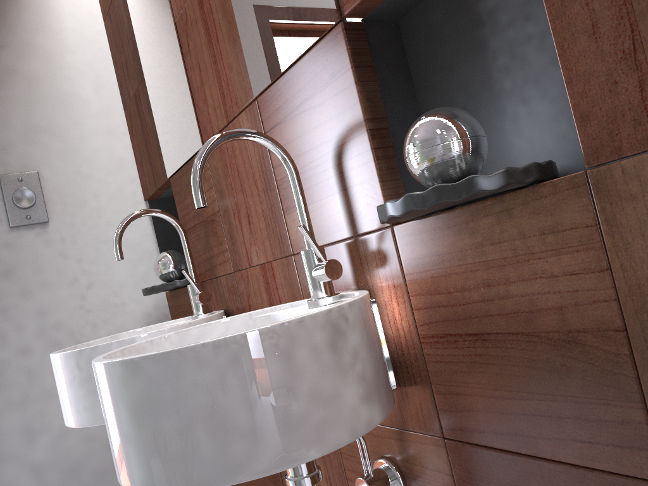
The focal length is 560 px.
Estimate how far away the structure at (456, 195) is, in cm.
70.2
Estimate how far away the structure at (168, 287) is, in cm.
176.6
